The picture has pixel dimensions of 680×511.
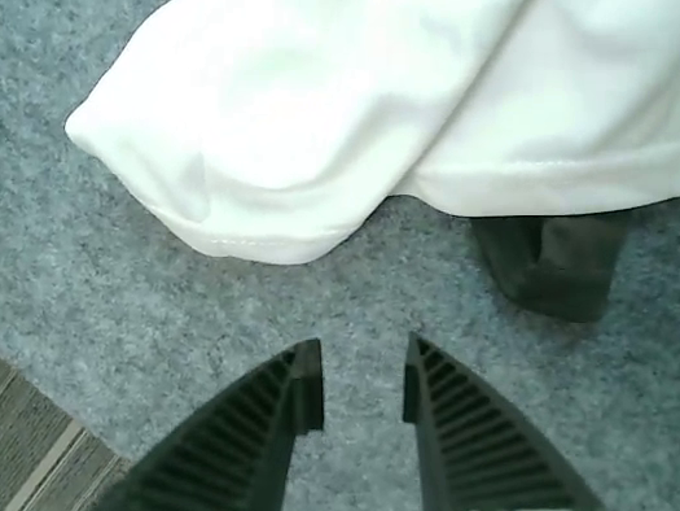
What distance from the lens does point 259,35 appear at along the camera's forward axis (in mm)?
172

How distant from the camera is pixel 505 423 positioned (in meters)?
0.10

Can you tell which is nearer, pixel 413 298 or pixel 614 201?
pixel 614 201

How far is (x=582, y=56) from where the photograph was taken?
156 millimetres

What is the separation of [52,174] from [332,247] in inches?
4.36

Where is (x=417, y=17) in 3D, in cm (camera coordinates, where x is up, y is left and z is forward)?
(6.2, -2.0, 15.2)

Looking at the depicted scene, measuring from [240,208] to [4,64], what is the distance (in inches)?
4.33

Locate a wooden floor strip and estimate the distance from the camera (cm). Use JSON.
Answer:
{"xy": [3, 466], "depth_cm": 101.1}

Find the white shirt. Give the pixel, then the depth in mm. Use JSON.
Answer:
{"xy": [371, 88], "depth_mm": 161}

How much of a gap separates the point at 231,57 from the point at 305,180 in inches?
1.65

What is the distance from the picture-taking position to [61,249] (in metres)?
0.23

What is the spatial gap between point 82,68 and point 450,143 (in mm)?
135

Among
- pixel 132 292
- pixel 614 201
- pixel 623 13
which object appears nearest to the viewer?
pixel 623 13

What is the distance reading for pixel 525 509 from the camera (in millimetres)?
81

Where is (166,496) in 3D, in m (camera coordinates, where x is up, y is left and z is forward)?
(-0.035, 0.025, 0.086)

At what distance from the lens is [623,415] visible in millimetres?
197

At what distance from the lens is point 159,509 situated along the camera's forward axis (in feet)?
0.28

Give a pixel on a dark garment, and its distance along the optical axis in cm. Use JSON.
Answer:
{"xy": [553, 265], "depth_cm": 18.4}

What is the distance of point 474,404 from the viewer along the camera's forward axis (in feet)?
0.35

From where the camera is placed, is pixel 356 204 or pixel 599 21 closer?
pixel 599 21
